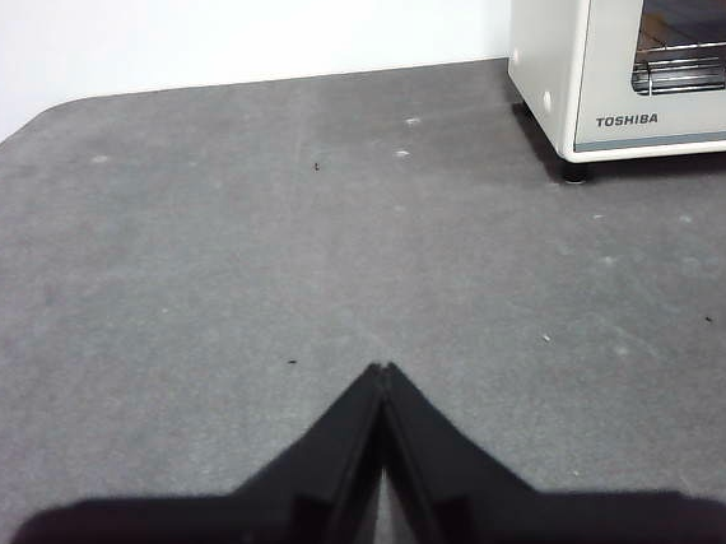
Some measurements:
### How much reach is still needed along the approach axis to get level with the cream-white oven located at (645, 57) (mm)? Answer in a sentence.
In the gripper's forward direction, the gap from the tips to the cream-white oven located at (645, 57) measures 289 mm.

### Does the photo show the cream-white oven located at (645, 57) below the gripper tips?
No.

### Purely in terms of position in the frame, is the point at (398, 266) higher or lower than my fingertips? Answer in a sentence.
In the frame, the point at (398, 266) appears higher than the fingertips.

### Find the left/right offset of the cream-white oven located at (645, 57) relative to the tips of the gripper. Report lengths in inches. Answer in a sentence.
The lateral move that lines the hand up with the cream-white oven located at (645, 57) is 6.6 in to the right.

